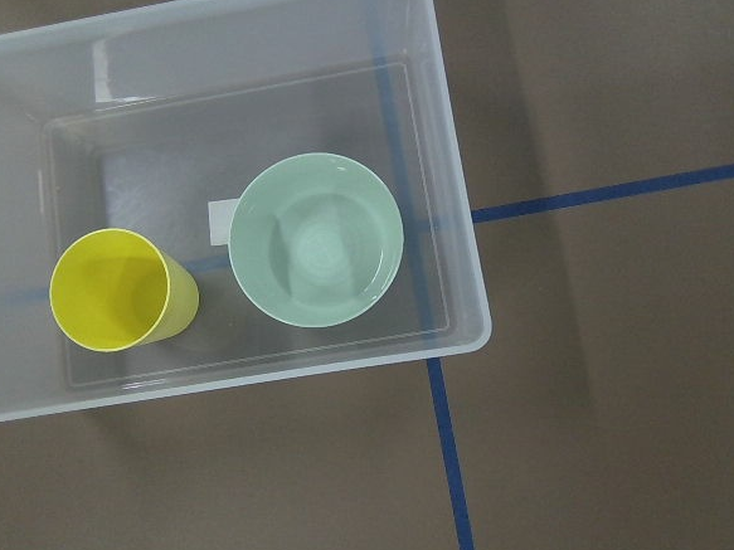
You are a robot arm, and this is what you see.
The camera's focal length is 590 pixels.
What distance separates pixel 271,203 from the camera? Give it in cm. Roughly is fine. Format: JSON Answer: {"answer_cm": 43}
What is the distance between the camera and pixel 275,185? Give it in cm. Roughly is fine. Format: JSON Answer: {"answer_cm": 42}
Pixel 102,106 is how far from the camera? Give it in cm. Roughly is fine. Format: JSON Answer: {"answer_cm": 47}
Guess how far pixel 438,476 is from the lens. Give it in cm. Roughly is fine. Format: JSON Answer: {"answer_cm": 41}
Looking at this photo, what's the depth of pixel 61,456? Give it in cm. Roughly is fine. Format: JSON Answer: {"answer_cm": 44}
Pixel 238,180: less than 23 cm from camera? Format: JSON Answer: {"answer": false}
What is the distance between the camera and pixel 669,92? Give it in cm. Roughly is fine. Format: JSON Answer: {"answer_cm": 44}
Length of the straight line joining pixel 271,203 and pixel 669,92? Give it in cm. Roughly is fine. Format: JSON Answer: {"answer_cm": 31}
